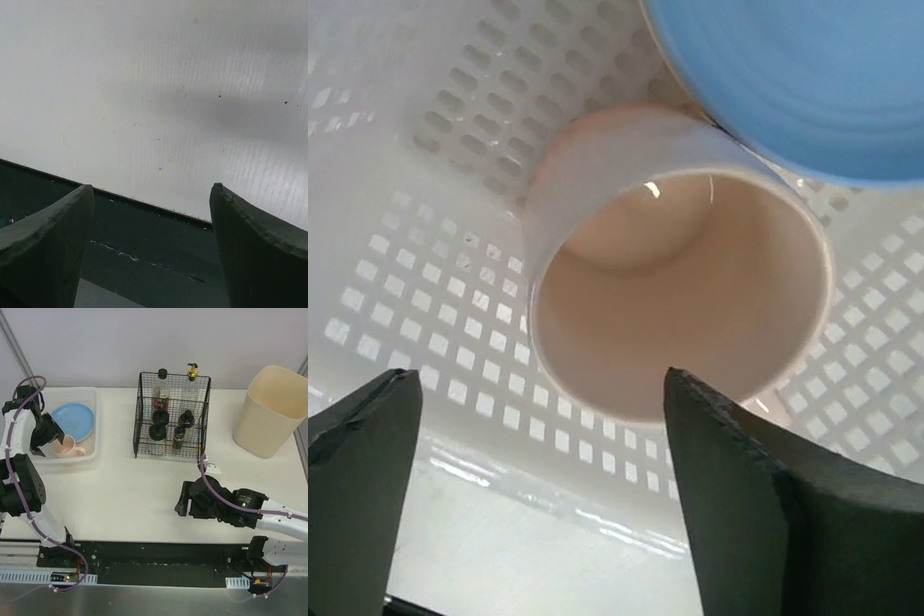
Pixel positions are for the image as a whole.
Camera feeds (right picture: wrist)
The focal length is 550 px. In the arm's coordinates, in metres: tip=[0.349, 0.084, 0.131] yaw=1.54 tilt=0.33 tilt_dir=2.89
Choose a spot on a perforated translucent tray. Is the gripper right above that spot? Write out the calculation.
Perforated translucent tray: pixel (316, 194)
Spot straight below the gripper: (539, 352)
Offset right in the picture ≈ -0.070 m
Offset up in the picture ≈ 0.034 m
Picture right, in the arm's axes = (cos(yaw), sin(yaw)) = (cos(1.54), sin(1.54)) = (0.031, 1.000)
Picture up, in the arm's axes = (-sin(yaw), cos(yaw)) = (-1.000, 0.031)
Move = offset right · picture right + offset up · picture up = -0.070 · (0.031, 1.000) + 0.034 · (-1.000, 0.031) = (-0.036, -0.069) m
Target = tip + move = (0.349, 0.084) + (-0.036, -0.069) = (0.313, 0.015) m
Distance to move = √((-0.036)² + (-0.069)²) = 0.078 m
Lined up (within 0.02 m)? 0.078 ≥ 0.02, so no
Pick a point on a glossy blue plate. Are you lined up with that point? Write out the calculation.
Glossy blue plate: pixel (881, 77)
Spot straight below the gripper: (539, 352)
Offset right in the picture ≈ 0.130 m
Offset up in the picture ≈ 0.063 m
Picture right, in the arm's axes = (cos(yaw), sin(yaw)) = (cos(1.54), sin(1.54)) = (0.031, 1.000)
Picture up, in the arm's axes = (-sin(yaw), cos(yaw)) = (-1.000, 0.031)
Move = offset right · picture right + offset up · picture up = 0.130 · (0.031, 1.000) + 0.063 · (-1.000, 0.031) = (-0.059, 0.132) m
Target = tip + move = (0.349, 0.084) + (-0.059, 0.132) = (0.290, 0.216) m
Distance to move = √((-0.059)² + 0.132²) = 0.145 m
Lined up (within 0.02 m)? 0.145 ≥ 0.02, so no
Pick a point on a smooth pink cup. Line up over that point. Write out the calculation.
Smooth pink cup: pixel (676, 302)
Spot straight below the gripper: (539, 352)
Offset right in the picture ≈ 0.059 m
Offset up in the picture ≈ -0.020 m, after correcting for the viewing angle (in raw pixels, the point is above the landing spot)
Picture right, in the arm's axes = (cos(yaw), sin(yaw)) = (cos(1.54), sin(1.54)) = (0.031, 1.000)
Picture up, in the arm's axes = (-sin(yaw), cos(yaw)) = (-1.000, 0.031)
Move = offset right · picture right + offset up · picture up = 0.059 · (0.031, 1.000) + (-0.020) · (-1.000, 0.031) = (0.022, 0.058) m
Target = tip + move = (0.349, 0.084) + (0.022, 0.058) = (0.371, 0.142) m
Distance to move = √(0.022² + 0.058²) = 0.062 m
Lined up to begin with (within 0.02 m)? 0.062 ≥ 0.02, so no
